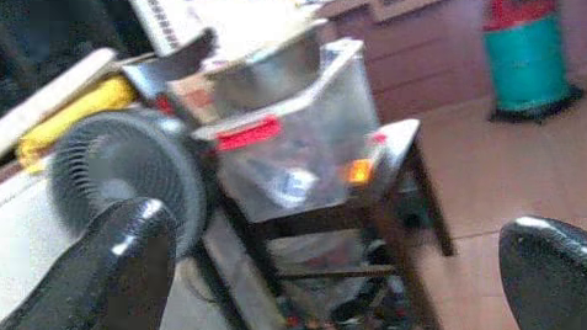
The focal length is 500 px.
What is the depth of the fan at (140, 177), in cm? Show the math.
Actual span ≈ 25.0 cm
Edge pixels: (54, 156), (210, 195)
Span in the image = √((210 - 54)² + (195 - 156)²) = 161 px
Depth = focal length · actual span / span in the image = 500 · 25.0 / 161 = 77.6 cm
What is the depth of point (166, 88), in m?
1.120
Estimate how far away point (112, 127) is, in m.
0.720
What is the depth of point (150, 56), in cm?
115.5
